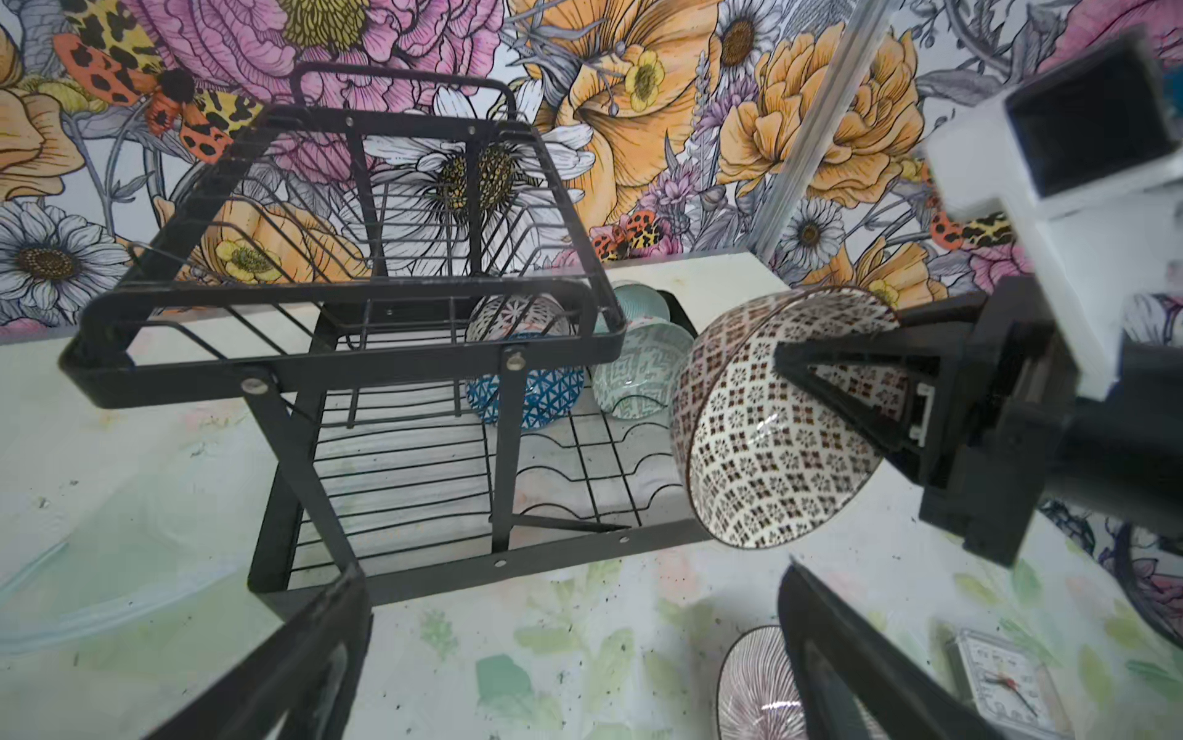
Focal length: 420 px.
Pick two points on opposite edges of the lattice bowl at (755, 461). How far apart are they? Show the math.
True span ≈ 12.2 cm
Edge pixels: (762, 547), (794, 292)
Span in the image = √((794 - 762)² + (547 - 292)²) = 257 px
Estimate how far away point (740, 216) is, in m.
0.792
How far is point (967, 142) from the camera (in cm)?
12.9
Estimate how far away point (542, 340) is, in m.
0.177
